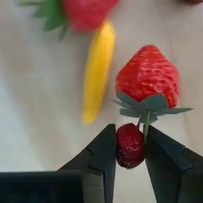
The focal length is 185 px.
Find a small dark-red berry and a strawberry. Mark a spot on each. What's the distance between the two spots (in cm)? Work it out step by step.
Small dark-red berry: pixel (129, 146), depth: about 8.9 cm
Strawberry: pixel (146, 76), depth: about 8.3 cm
Difference in the image plane: about 3.4 cm
Depth difference = 8.9 - 8.3 = 0.6 cm
Total distance = sqrt(difference in the image plane^2 + depth difference^2) = sqrt(3.4^2 + 0.6^2) = 3.5 cm
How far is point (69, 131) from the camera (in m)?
0.135
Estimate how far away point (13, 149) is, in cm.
14.1
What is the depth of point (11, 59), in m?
0.124
